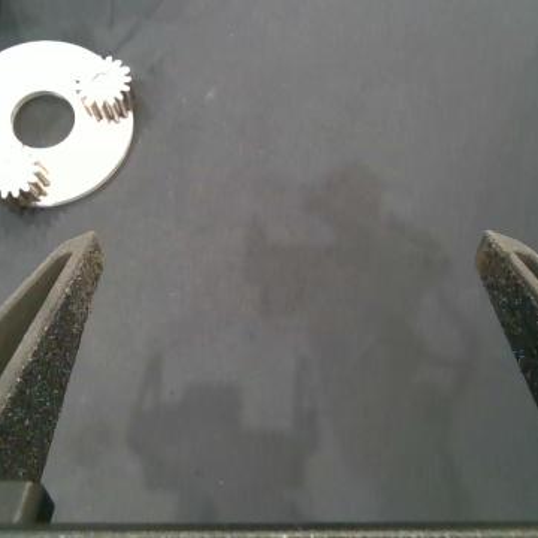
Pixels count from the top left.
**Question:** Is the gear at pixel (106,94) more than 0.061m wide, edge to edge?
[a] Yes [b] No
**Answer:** b

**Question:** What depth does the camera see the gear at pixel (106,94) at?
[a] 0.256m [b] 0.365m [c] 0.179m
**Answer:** b

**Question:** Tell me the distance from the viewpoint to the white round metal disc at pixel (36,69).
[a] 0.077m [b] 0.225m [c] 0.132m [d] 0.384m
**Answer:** d

